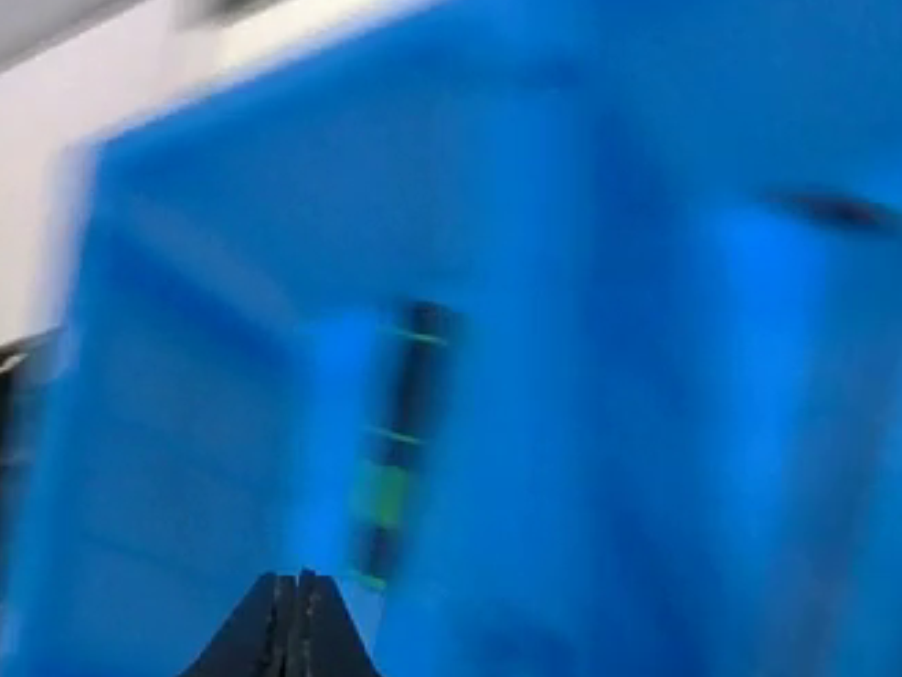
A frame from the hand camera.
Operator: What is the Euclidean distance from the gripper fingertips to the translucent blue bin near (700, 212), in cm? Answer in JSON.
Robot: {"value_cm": 23.3}
